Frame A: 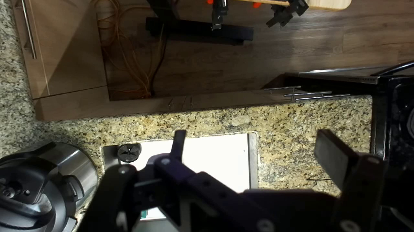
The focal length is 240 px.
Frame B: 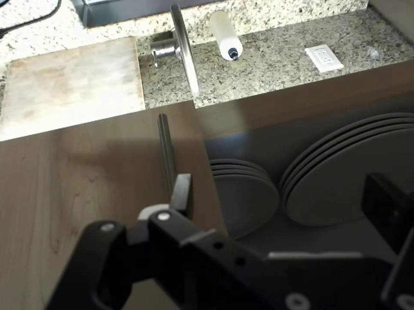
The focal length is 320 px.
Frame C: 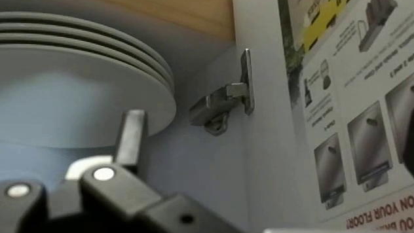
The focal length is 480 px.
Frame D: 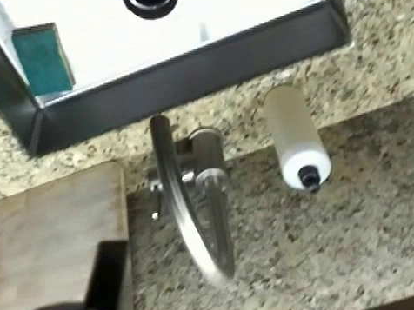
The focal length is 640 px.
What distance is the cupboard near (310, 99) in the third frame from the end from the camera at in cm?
about 44.9 centimetres
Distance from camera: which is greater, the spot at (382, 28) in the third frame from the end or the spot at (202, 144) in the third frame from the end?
the spot at (382, 28) in the third frame from the end
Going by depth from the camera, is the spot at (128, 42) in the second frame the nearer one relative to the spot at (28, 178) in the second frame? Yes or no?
no
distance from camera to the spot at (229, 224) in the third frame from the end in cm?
about 53.6 centimetres
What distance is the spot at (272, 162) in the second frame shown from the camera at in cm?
about 48.0 centimetres
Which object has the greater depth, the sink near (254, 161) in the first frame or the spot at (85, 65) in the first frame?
the spot at (85, 65) in the first frame
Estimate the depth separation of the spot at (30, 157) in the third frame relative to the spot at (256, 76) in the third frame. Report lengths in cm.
about 19.1 centimetres
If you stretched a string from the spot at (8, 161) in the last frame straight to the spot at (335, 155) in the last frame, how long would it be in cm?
about 49.9 centimetres
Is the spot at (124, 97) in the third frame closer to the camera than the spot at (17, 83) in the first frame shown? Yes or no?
yes
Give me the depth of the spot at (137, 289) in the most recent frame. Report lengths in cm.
about 86.6 centimetres
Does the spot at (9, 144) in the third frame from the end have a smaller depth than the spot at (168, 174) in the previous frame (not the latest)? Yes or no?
yes
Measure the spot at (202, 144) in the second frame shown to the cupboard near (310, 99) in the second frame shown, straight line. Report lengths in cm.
about 17.5 centimetres
